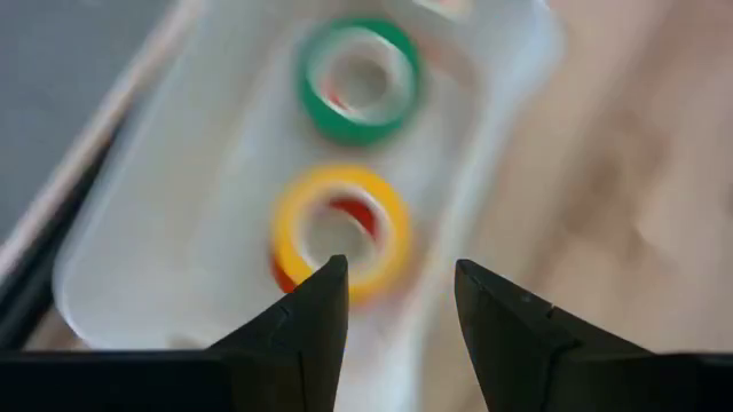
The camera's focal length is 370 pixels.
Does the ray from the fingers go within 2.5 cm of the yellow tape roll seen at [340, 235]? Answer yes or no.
No.
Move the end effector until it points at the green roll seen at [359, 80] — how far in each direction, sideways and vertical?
1.8 cm left and 5.2 cm up.
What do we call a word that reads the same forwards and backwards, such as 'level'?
A word that reads the same both ways is called a palindrome.
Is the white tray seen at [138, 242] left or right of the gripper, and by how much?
15.1 cm left.
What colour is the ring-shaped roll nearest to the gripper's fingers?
The roll nearest to the fingers is yellow.
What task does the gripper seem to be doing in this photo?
It seems to be reaching towards a container of tape-like rolls, perhaps to pick one up or having just put one down.
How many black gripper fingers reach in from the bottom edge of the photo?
Two black gripper fingers reach in from the bottom edge.
